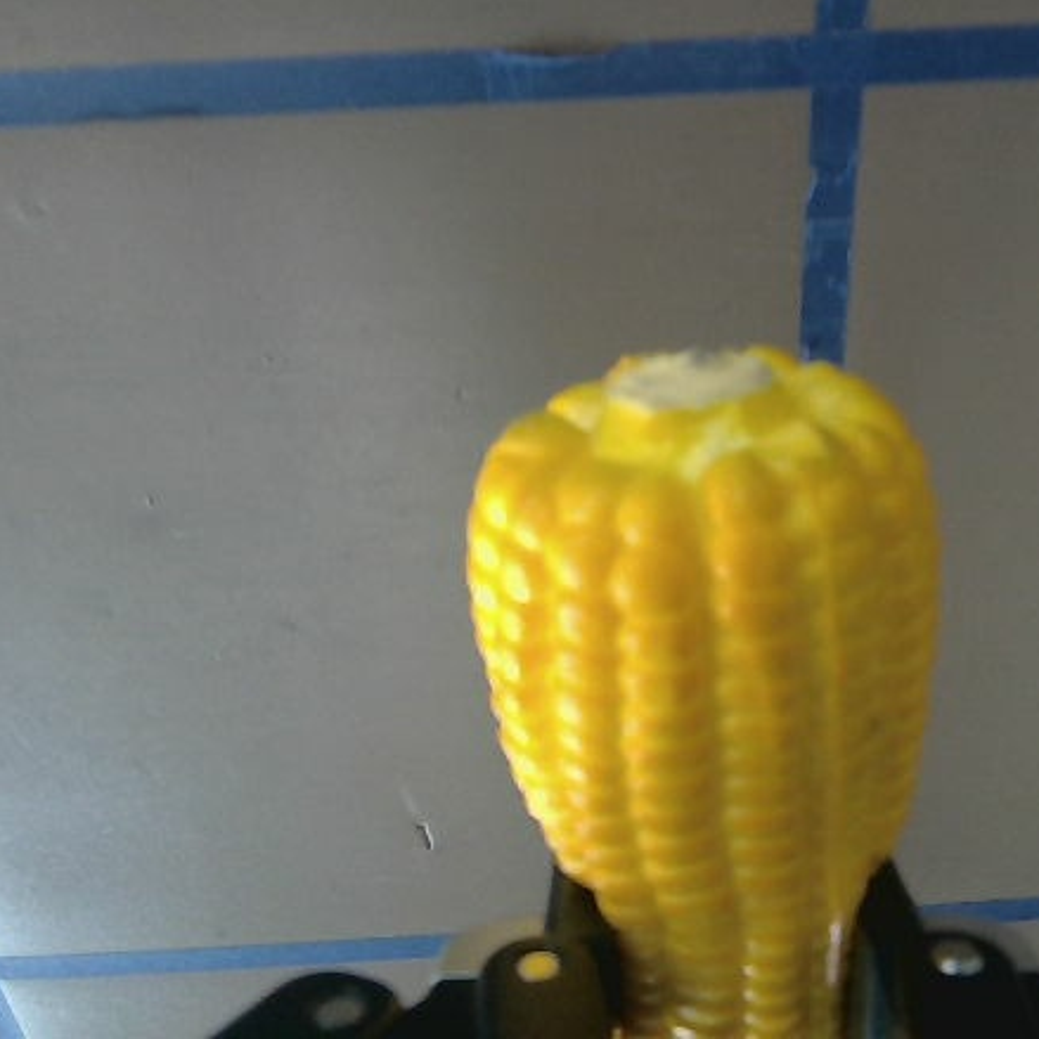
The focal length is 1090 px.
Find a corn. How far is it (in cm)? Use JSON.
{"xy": [701, 536], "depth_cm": 10.7}
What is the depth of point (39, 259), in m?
0.219
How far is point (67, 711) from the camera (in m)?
0.275
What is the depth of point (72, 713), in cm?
27.5
